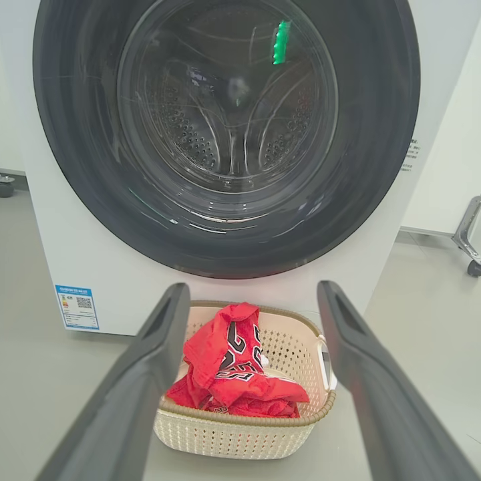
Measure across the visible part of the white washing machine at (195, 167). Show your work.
Real size: about 55.0 cm
Opposite edges: (26, 167), (421, 167)
Apparent size = 421 - 26 = 395 px
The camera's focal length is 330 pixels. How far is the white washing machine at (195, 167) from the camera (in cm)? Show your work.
Distance from the camera = focal length * real size / apparent size = 330 * 55.0 / 395 = 45.9 cm
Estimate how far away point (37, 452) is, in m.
0.441
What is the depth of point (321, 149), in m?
0.453
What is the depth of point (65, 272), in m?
0.535
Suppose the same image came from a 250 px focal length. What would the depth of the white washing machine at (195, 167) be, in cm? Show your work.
Distance from the camera = focal length * real size / apparent size = 250 * 55.0 / 395 = 34.8 cm
